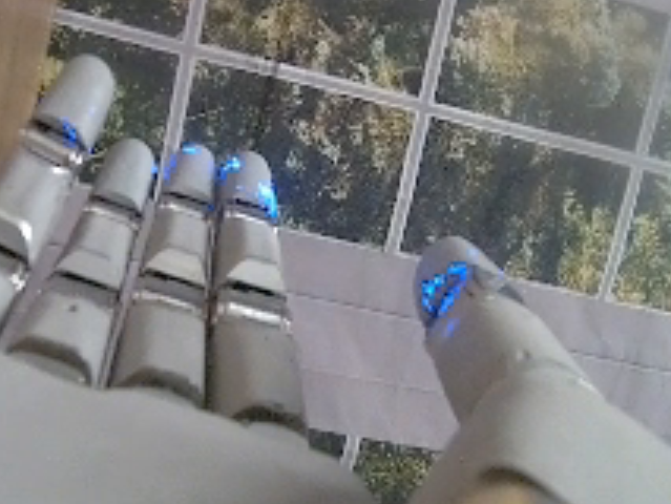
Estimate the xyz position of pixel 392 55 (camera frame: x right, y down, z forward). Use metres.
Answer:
(0.043, -0.148, 0.574)

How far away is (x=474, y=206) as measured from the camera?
24.06 inches

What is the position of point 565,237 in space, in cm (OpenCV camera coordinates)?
(19.6, -1.3, 63.3)

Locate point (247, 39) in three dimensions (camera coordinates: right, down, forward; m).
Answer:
(-0.072, -0.156, 0.549)

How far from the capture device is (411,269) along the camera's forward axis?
1.999ft

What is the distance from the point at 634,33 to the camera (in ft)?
2.000

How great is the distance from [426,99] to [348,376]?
0.227 meters

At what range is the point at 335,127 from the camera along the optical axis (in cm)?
57.5

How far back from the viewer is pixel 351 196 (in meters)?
0.588

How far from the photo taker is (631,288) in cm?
65.4

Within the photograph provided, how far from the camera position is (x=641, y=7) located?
60.6 cm

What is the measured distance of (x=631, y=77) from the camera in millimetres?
616

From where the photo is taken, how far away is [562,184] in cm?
62.3
